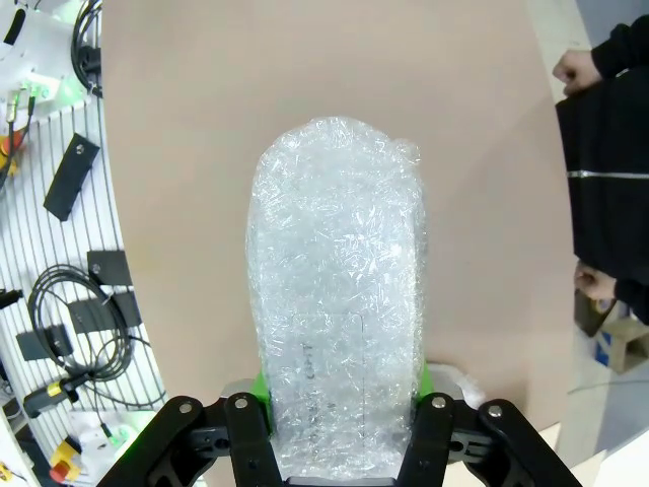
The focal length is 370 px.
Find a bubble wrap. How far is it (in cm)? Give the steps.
Location: (337, 238)
Endpoints: (251, 298), (422, 298)
Size in pixels = 422 − 251 = 171 px
Physical size ≈ 4.7 cm
Distance from the camera = focal length × physical size ÷ size in pixels = 370 × 4.7 ÷ 171 = 10.2 cm
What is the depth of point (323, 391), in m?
0.103
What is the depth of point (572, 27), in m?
1.182
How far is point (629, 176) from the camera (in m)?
0.356
